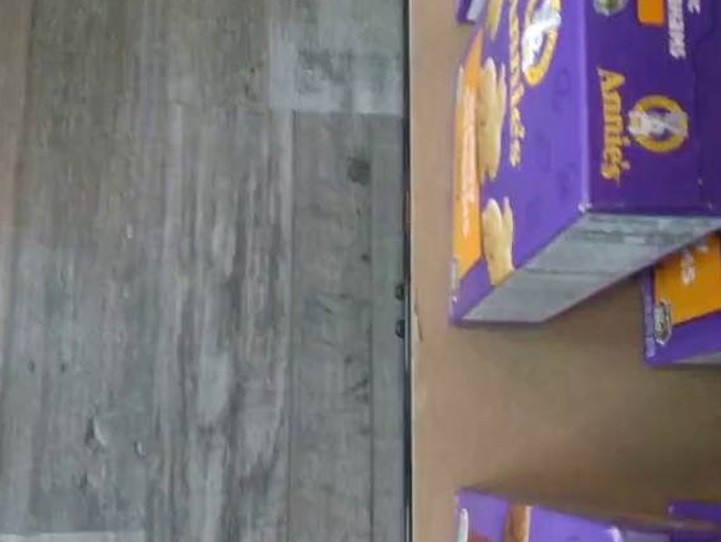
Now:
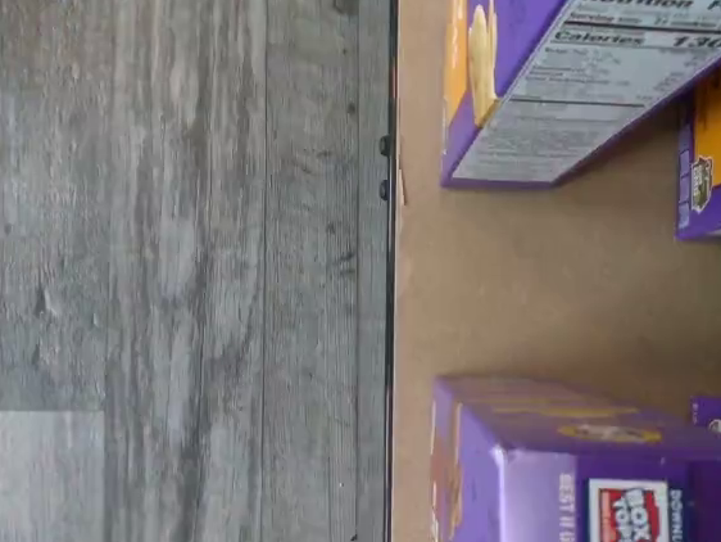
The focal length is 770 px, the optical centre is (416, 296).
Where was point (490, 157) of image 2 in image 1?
[498, 305]
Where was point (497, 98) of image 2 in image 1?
[514, 269]
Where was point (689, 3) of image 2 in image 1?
[656, 221]
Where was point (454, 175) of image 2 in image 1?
[464, 317]
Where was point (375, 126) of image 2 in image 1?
[385, 272]
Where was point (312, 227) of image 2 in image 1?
[331, 359]
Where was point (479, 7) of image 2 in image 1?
[492, 200]
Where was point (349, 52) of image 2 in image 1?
[362, 212]
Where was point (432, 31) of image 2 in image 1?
[439, 200]
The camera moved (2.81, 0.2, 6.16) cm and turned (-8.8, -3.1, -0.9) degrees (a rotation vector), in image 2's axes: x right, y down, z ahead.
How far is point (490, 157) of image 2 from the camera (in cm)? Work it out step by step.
Same point in image 1: (498, 305)
Lens distortion: small
Without the rotation = (498, 305) rotated by (8.8, 3.1, 0.9) degrees = (542, 187)
Shift in x = 542 - 490 = 52 px
Pixels from centre = 542 - 416 = 126 px
Depth = (focal length * move right - pixels from centre * move ahead) / shift = (770 * 2.81 - 126 * 6.16) / 52 = (2163.7 - 776.16) / 52 = 1387.54 / 52 = 26.7 cm
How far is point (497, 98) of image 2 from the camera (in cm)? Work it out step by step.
Same point in image 1: (514, 269)
Lens distortion: small
Without the rotation = (514, 269) rotated by (8.8, 3.1, 0.9) degrees = (560, 150)
Shift in x = 560 - 497 = 63 px
Pixels from centre = 560 - 416 = 144 px
Depth = (focal length * move right - pixels from centre * move ahead) / shift = (770 * 2.81 - 144 * 6.16) / 63 = (2163.7 - 887.04) / 63 = 1276.66 / 63 = 20.3 cm
